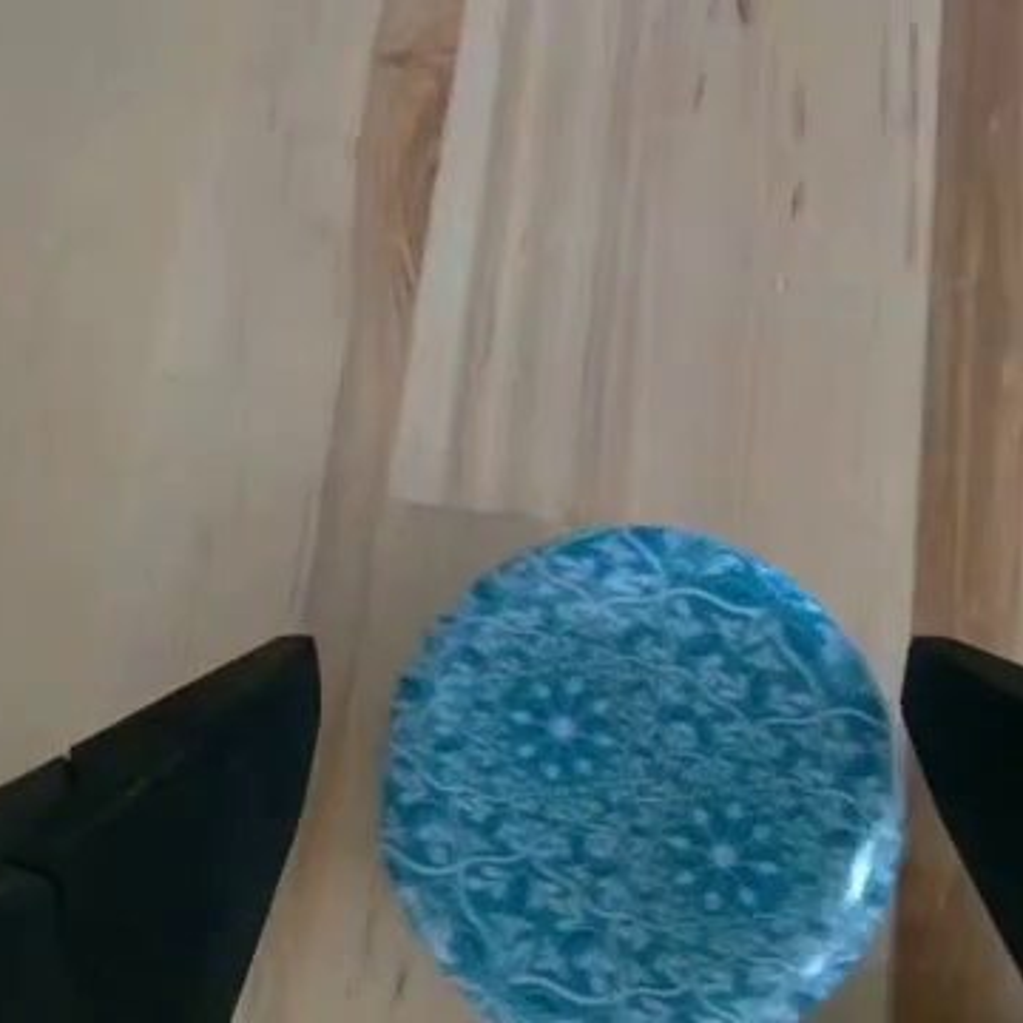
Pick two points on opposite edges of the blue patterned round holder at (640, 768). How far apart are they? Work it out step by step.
Physical span ~ 5.6 cm
Opposite edges: (382, 774), (899, 774)
Span in pixels = 899 - 382 = 517 px
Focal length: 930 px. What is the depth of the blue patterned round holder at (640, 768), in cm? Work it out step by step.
Depth = focal length * physical span / span in pixels = 930 * 5.6 / 517 = 10.1 cm
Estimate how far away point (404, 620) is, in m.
0.144
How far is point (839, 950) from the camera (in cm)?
9.6
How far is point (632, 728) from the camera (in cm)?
10.0
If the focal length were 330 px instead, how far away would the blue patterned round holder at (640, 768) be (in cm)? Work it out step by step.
Depth = focal length * physical span / span in pixels = 330 * 5.6 / 517 = 3.6 cm
